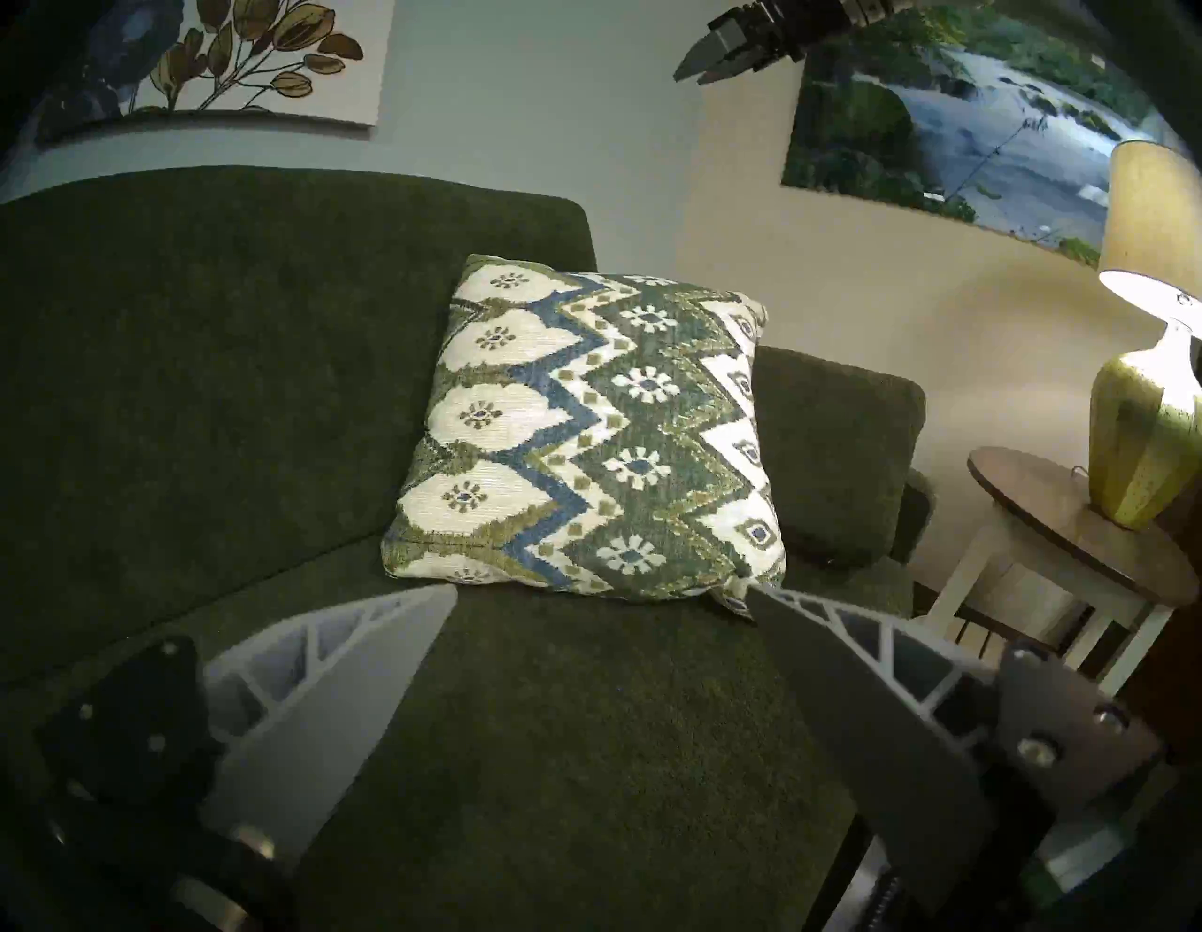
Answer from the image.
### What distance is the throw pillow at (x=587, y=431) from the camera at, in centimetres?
about 41.7 centimetres

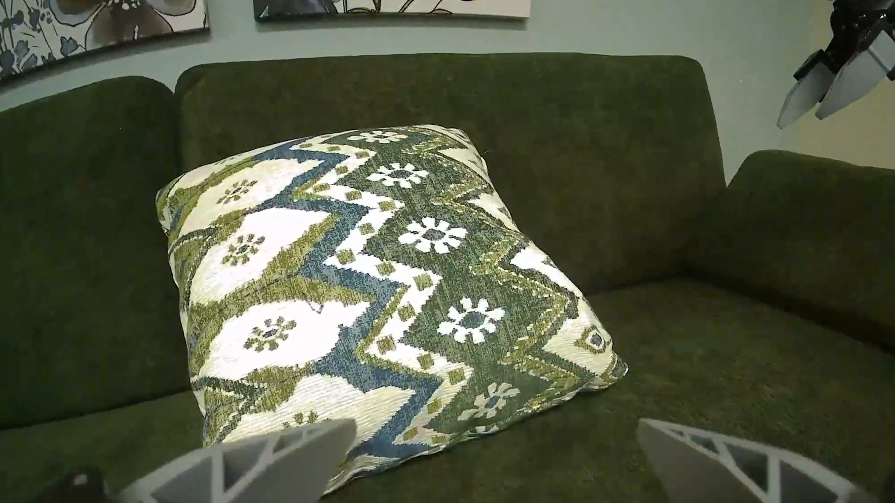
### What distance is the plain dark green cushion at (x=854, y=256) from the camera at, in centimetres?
about 56.4 centimetres

